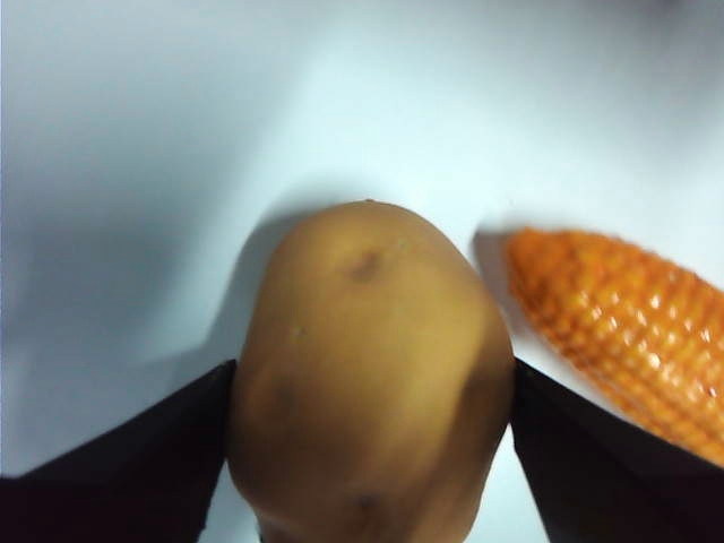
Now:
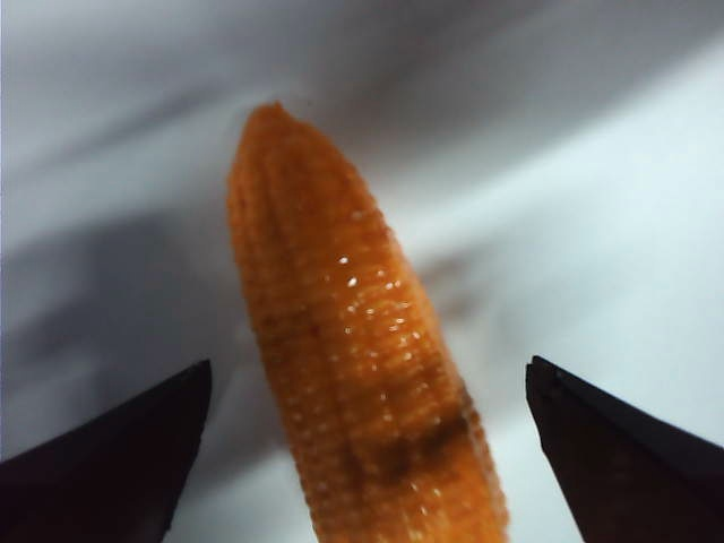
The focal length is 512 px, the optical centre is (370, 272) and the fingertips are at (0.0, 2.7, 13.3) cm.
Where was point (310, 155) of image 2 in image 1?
[604, 260]
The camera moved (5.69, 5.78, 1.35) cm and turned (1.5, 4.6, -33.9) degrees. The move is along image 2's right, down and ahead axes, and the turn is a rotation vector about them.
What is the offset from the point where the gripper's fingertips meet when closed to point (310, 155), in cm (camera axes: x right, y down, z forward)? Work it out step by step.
In image 1: (604, 260)
Lens distortion: small
Without the rotation = (604, 260) rotated by (-1.5, -4.6, 33.9) degrees = (523, 390)
Parallax in y = 390 - 155 = 235 px
Pixels from centre = 390 - 272 = 118 px
Depth = (focal length * move down - pixels from centre * move ahead) / parallax = (512 * 5.78 - 118 * 1.35) / 235 = (2959.36 - 159.3) / 235 = 2800.06 / 235 = 11.9 cm
Right of the camera = (x - centre x) * depth / focal length = (310 - 370) * 11.9 / 512 = -1.4 cm
Down from the camera = (y - centre y) * depth / focal length = (155 - 272) * 11.9 / 512 = -2.7 cm
Offset = (right, down, depth) - fingertips = (-1.4, -2.7, 11.9) - (0.0, 2.7, 13.3) = (-1.4, -5.4, -1.4) cm
Would the fingertips close on that exact spot? no
